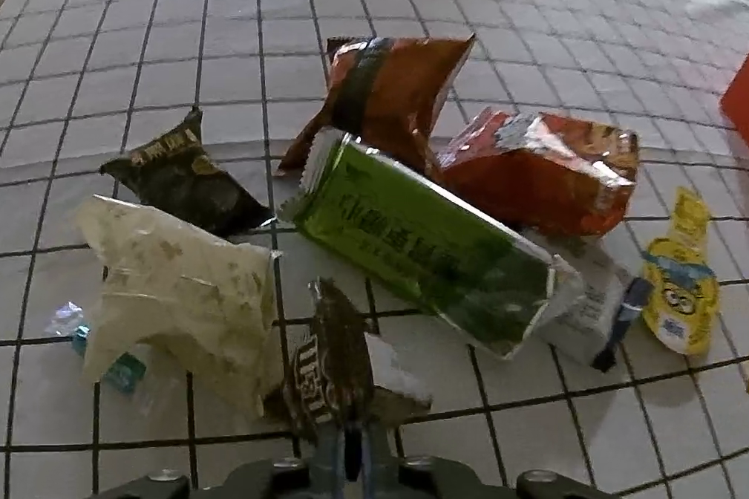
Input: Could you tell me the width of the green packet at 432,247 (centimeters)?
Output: 4.6
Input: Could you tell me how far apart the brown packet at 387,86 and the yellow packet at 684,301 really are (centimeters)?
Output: 18.3
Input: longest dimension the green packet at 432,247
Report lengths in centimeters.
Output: 12.0
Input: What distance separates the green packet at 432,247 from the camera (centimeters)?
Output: 22.0
